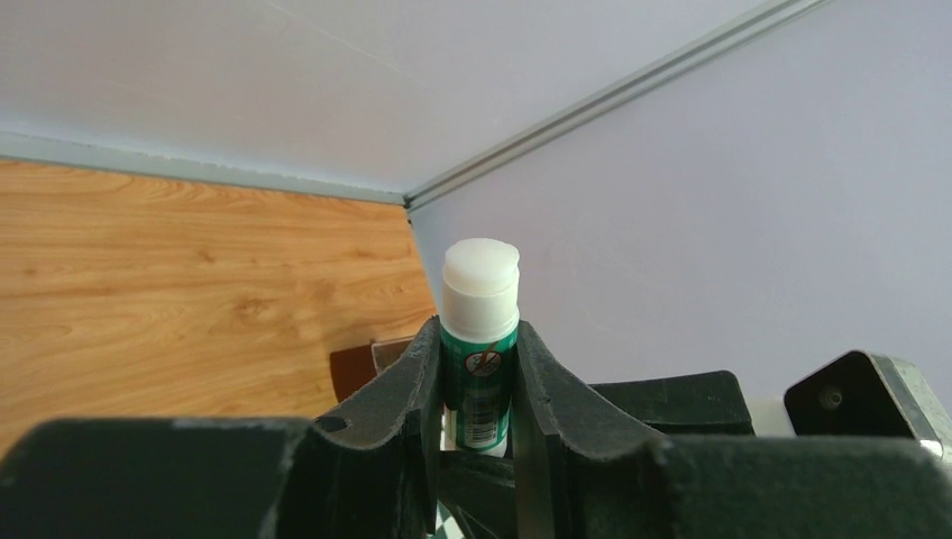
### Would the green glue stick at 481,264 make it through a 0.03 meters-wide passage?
yes

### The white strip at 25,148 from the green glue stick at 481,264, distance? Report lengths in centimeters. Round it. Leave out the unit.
50

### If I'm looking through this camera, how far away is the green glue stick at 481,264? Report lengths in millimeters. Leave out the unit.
106

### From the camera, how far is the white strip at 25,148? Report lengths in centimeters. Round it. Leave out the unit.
41

